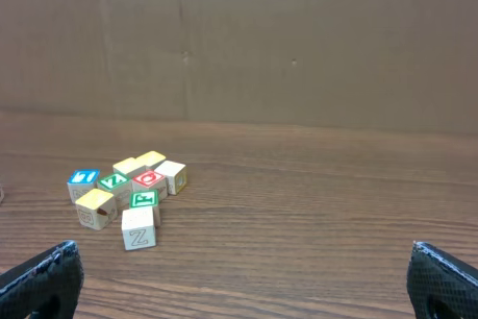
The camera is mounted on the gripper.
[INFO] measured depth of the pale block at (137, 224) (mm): 336
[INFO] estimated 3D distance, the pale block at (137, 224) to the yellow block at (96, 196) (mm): 77
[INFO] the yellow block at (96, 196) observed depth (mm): 379
